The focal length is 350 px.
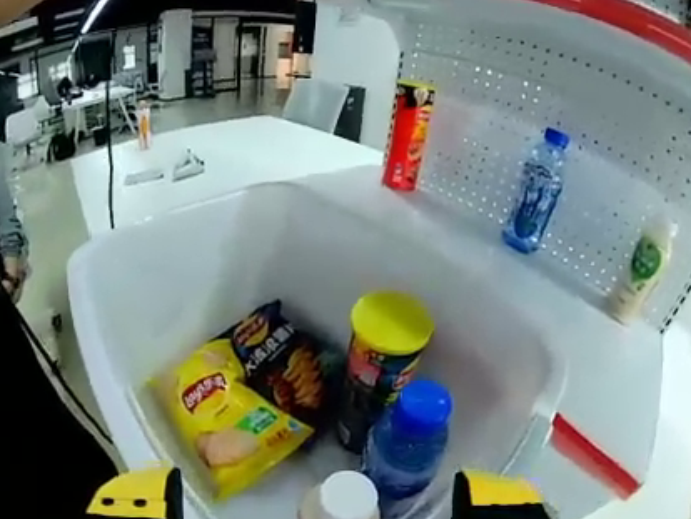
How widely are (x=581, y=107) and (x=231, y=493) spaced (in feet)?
2.439

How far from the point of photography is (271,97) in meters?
6.155

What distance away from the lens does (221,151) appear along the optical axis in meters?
1.323

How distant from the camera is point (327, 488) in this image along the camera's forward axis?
0.192 m

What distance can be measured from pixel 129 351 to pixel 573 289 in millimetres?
640

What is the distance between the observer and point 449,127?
656 mm

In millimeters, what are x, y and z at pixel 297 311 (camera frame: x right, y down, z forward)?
(-69, 76, 509)

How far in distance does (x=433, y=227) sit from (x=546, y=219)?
190 mm

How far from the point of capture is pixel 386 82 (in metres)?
2.804

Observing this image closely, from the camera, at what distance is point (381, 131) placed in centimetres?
303.7

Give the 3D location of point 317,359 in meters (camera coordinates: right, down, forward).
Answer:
(-0.034, 0.126, 0.429)

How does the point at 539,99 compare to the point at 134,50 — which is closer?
the point at 539,99

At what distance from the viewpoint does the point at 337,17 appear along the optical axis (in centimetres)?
281.2

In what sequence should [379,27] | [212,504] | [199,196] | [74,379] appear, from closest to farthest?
[212,504] < [199,196] < [74,379] < [379,27]

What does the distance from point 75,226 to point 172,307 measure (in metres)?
2.637

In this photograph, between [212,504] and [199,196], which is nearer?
[212,504]

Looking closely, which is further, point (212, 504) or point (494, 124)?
point (494, 124)

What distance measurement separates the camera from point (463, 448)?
316mm

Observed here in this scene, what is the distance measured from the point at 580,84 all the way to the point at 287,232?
541 millimetres

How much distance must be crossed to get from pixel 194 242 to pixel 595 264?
24.70 inches

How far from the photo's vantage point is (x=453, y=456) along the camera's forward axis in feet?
1.057

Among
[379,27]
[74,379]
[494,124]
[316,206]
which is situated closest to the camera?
[316,206]

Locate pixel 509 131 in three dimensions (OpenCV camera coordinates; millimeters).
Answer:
(301, -242, 567)
